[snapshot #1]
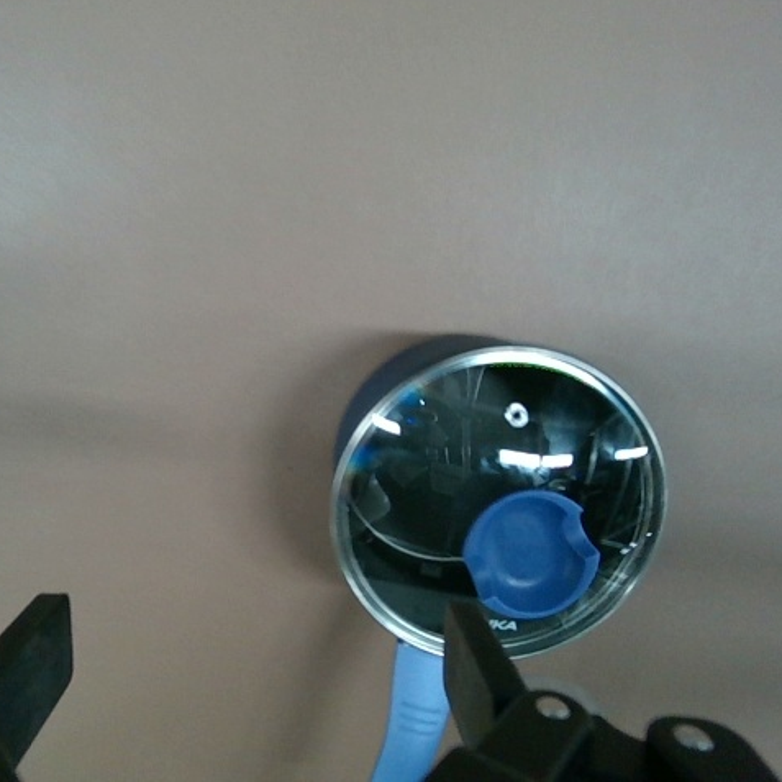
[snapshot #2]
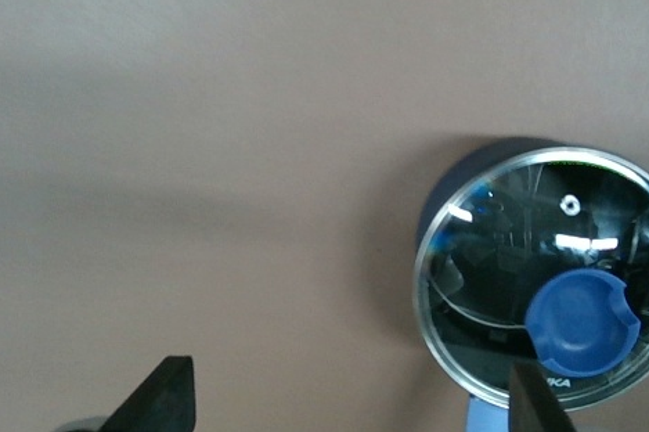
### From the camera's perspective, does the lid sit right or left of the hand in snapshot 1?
right

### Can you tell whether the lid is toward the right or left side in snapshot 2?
right

